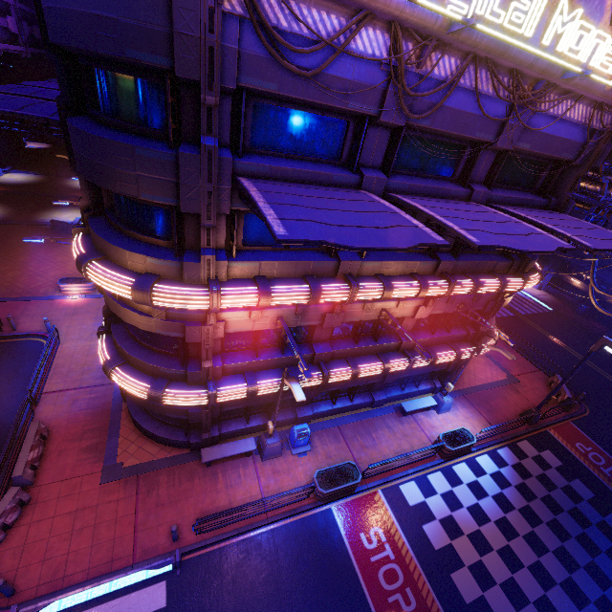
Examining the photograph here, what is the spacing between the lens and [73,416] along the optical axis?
1500 cm

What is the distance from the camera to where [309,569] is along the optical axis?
12.0 m

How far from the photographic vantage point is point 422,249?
530 inches

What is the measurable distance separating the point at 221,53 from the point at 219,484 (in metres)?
15.4

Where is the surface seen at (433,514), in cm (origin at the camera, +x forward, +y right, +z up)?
(1452, 606, -992)

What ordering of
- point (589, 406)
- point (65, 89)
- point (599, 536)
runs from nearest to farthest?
point (65, 89)
point (599, 536)
point (589, 406)

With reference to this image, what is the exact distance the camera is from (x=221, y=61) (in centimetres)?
682

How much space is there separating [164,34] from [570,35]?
34.3 ft

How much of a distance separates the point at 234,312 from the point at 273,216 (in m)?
5.77

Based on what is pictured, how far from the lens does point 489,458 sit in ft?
58.0

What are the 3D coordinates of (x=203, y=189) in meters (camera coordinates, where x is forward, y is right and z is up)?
(8.07, -2.71, 3.06)

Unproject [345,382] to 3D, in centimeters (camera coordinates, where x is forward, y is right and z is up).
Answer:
(1639, 213, -412)

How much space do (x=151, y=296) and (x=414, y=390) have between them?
1686cm

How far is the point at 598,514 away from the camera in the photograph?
1608 cm

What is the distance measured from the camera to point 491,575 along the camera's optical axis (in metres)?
12.9

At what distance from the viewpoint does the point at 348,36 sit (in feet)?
23.2

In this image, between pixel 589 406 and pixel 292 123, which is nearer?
pixel 292 123

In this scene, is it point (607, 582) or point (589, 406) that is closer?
point (607, 582)

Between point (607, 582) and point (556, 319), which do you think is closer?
point (607, 582)

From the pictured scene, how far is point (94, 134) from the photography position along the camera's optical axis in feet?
25.3

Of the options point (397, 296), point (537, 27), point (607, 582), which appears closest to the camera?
point (537, 27)

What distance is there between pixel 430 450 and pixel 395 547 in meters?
5.59

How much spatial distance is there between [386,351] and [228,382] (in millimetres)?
8242
